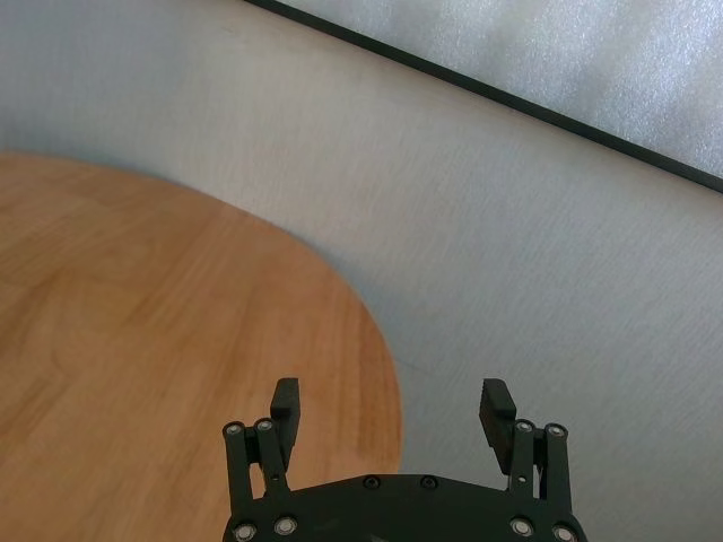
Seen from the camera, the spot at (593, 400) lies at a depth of 582 mm.
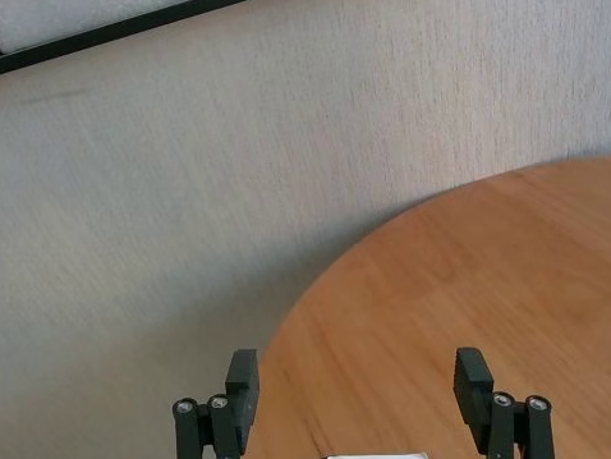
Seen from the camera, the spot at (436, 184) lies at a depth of 528 mm.
